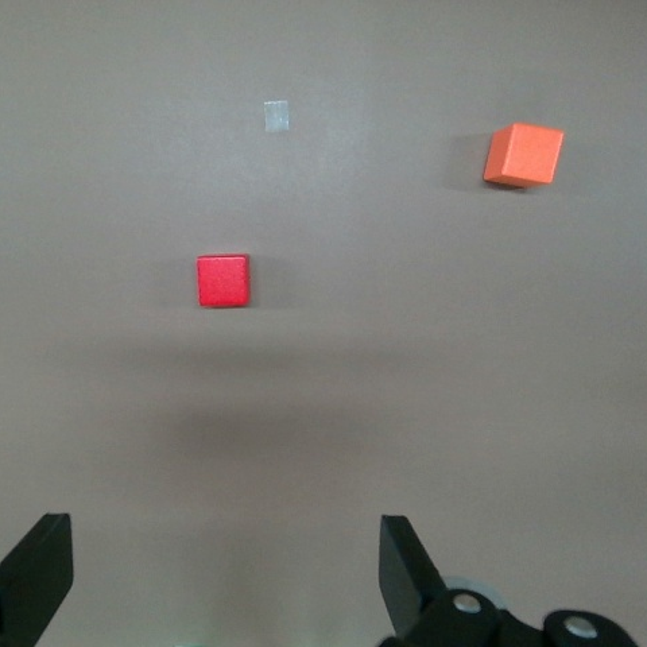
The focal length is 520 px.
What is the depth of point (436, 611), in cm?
10.4
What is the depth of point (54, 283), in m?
0.573
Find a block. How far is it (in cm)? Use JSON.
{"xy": [523, 148], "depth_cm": 48.5}
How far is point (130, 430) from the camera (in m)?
0.605
